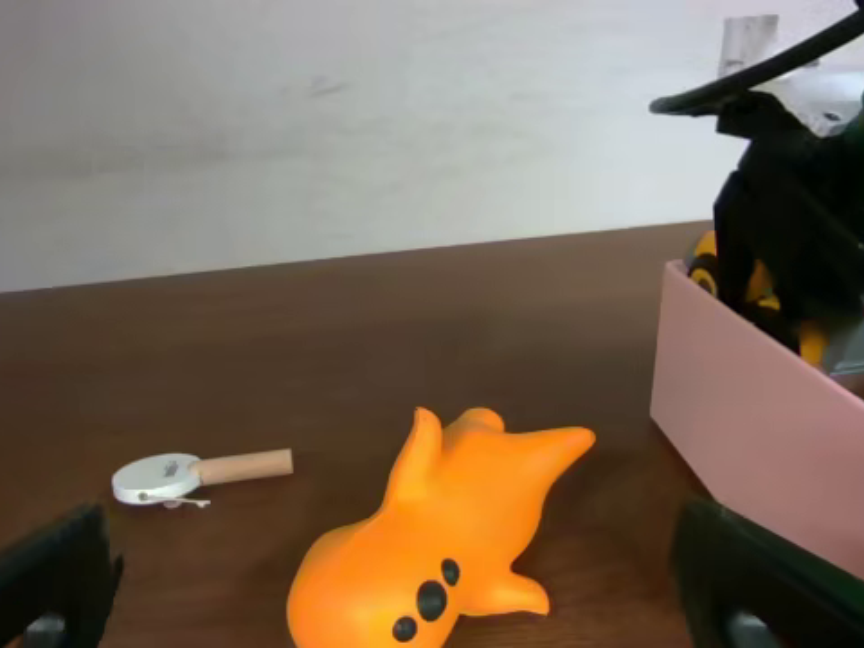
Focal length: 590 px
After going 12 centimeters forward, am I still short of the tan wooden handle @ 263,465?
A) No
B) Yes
B
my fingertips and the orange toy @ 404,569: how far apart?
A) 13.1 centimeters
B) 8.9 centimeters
A
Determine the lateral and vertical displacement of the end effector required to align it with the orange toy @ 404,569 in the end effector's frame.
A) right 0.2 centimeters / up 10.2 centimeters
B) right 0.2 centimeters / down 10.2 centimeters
B
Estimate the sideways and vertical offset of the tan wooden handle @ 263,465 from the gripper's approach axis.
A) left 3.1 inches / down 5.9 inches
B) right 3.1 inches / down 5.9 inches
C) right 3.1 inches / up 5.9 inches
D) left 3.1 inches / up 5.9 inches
A
